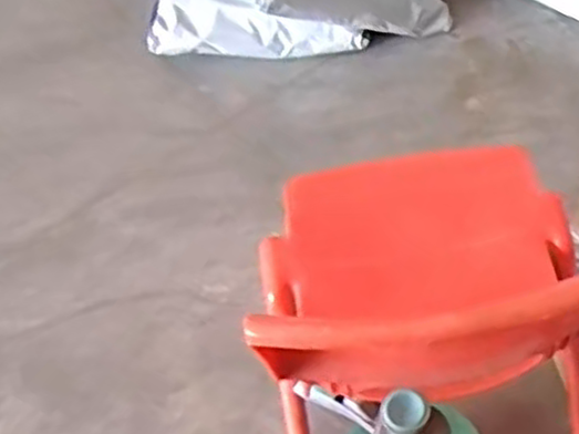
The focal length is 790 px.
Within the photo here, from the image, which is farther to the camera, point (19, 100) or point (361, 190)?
point (19, 100)

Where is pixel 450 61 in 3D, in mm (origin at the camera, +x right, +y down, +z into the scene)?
(246, -238, 1195)

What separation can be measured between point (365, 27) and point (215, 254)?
39.1cm

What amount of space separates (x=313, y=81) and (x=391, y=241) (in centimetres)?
46.3

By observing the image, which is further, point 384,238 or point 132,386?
point 132,386

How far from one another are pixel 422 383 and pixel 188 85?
0.699 meters

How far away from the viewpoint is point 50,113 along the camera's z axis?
1339 mm

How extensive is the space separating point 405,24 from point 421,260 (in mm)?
512

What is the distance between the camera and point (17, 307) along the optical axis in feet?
3.818

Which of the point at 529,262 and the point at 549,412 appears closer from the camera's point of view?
the point at 529,262

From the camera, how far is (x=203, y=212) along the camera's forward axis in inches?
43.72

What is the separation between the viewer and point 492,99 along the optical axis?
1.179m

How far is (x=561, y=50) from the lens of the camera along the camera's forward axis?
1.180 m

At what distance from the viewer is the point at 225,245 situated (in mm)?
1077

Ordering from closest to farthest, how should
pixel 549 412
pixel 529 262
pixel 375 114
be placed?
pixel 529 262
pixel 549 412
pixel 375 114

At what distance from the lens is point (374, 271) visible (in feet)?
2.615

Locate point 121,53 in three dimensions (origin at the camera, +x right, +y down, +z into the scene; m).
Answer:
(-0.228, -0.238, 1.268)

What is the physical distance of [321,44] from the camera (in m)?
1.199

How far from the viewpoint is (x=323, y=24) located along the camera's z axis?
1177 mm

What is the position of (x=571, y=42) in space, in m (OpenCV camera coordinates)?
(0.438, -0.274, 1.180)

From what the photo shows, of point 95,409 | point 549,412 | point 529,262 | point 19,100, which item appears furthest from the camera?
point 19,100

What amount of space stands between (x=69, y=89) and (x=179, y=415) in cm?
57.6

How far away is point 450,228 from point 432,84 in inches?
17.19
